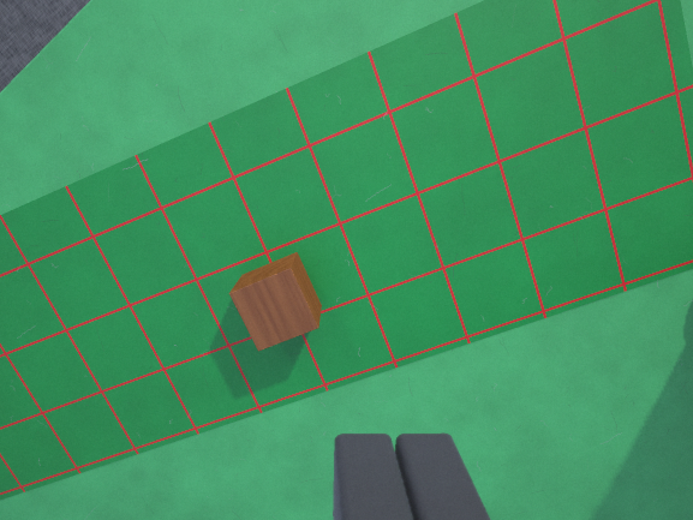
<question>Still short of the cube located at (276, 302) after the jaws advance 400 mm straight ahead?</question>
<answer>no</answer>
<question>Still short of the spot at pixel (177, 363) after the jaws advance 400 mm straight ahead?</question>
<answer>no</answer>
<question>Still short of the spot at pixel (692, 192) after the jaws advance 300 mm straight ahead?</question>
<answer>no</answer>
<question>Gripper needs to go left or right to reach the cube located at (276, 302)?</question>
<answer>Left, I think.</answer>
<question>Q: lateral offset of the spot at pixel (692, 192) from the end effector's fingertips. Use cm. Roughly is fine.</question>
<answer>Roughly 24 cm right.</answer>
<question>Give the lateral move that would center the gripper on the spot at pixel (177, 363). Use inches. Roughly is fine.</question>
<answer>Approximately 5 in left.</answer>
